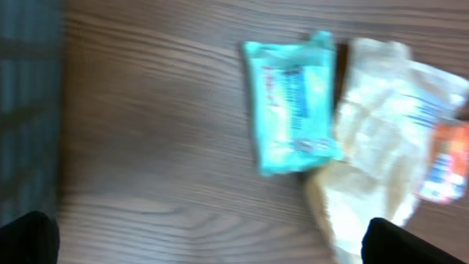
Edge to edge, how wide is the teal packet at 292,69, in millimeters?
about 70 mm
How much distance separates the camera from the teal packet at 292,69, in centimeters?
about 28.7 cm
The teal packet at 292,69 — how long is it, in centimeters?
about 11.7 cm
